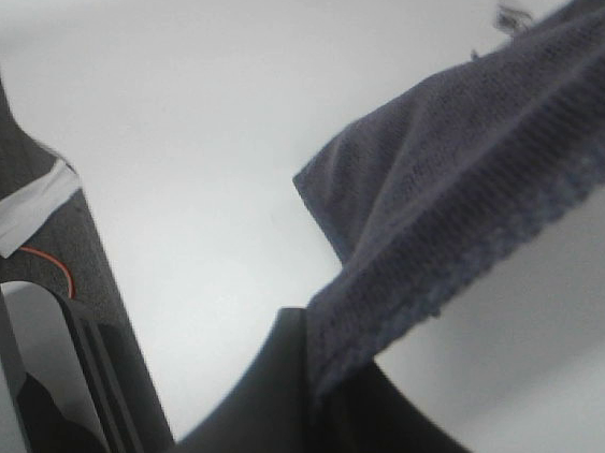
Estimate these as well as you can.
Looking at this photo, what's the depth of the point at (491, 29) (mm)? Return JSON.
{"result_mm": 340}

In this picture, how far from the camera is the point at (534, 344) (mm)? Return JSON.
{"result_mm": 275}

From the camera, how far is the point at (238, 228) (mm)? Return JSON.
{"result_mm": 300}

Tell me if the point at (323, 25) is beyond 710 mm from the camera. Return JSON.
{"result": false}

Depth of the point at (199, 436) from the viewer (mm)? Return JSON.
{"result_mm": 72}

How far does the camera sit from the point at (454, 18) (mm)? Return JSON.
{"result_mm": 344}

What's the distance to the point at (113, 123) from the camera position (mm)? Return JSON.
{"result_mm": 324}

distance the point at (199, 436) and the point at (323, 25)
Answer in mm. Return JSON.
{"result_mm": 317}

